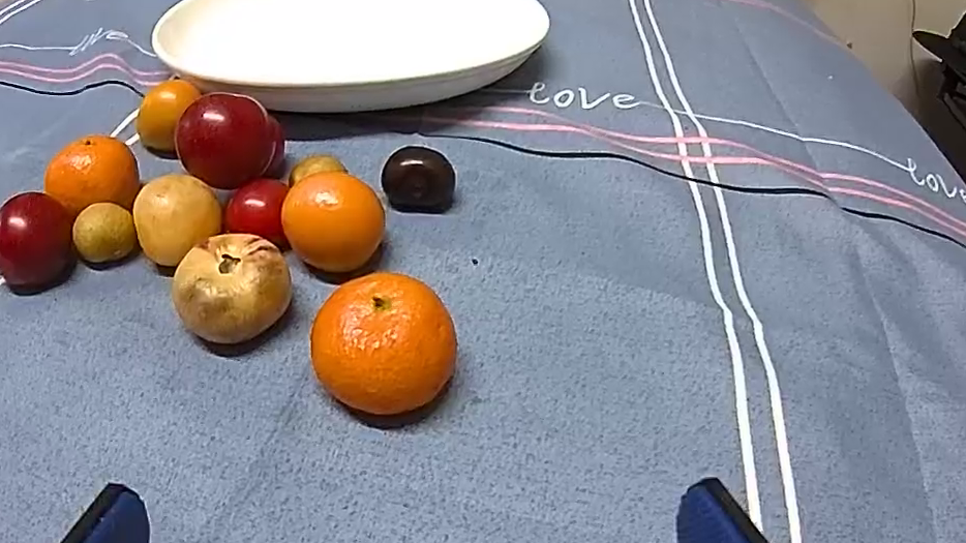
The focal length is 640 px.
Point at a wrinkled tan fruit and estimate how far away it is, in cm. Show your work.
Position in the image: (231, 287)
Endpoints: (172, 289), (291, 289)
Apparent size = 291 - 172 = 119 px
Actual size ≈ 4.1 cm
Depth = focal length * actual size / apparent size = 640 * 4.1 / 119 = 22.1 cm
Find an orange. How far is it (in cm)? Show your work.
Position in the image: (381, 342)
Endpoints: (310, 343), (456, 343)
Apparent size = 456 - 310 = 146 px
Actual size ≈ 4.3 cm
Depth = focal length * actual size / apparent size = 640 * 4.3 / 146 = 18.8 cm
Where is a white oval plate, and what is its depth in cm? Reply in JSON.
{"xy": [352, 34], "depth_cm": 41.4}
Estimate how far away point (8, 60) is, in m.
0.419
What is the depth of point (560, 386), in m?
0.204
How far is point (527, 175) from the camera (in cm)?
29.0
